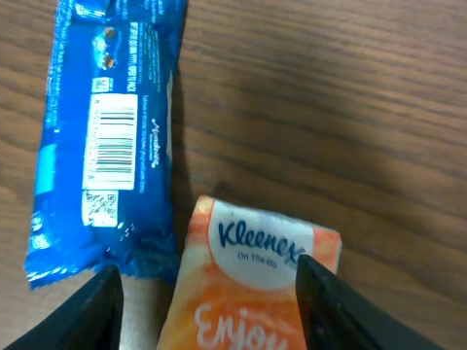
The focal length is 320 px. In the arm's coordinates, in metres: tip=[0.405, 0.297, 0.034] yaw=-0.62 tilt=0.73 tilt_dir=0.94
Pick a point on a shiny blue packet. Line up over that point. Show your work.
Shiny blue packet: pixel (102, 218)
Spot straight below the gripper: (199, 288)
Gap right in the image ≈ -0.033 m
Gap up in the image ≈ 0.022 m
Image right, in the arm's axes = (cos(yaw), sin(yaw)) = (cos(-0.62), sin(-0.62)) = (0.814, -0.581)
Image up, in the arm's axes = (-sin(yaw), cos(yaw)) = (0.581, 0.814)
Move = gap right · image right + gap up · image up = -0.033 · (0.814, -0.581) + 0.022 · (0.581, 0.814) = (-0.014, 0.037) m
New position = tip + move = (0.405, 0.297) + (-0.014, 0.037) = (0.391, 0.334) m
Length of the move = √((-0.014)² + 0.037²) = 0.040 m
Lined up to begin with (within 0.02 m)? 0.040 ≥ 0.02, so no
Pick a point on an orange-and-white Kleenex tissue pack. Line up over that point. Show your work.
Orange-and-white Kleenex tissue pack: pixel (234, 306)
Spot straight below the gripper: (199, 288)
Gap right in the image ≈ 0.011 m
Gap up in the image ≈ -0.005 m
Image right, in the arm's axes = (cos(yaw), sin(yaw)) = (cos(-0.62), sin(-0.62)) = (0.814, -0.581)
Image up, in the arm's axes = (-sin(yaw), cos(yaw)) = (0.581, 0.814)
Move = gap right · image right + gap up · image up = 0.011 · (0.814, -0.581) + (-0.005) · (0.581, 0.814) = (0.006, -0.010) m
New position = tip + move = (0.405, 0.297) + (0.006, -0.010) = (0.411, 0.287) m
Length of the move = √(0.006² + (-0.010)²) = 0.012 m
Lined up to begin with (within 0.02 m)? 0.012 < 0.02, so yes
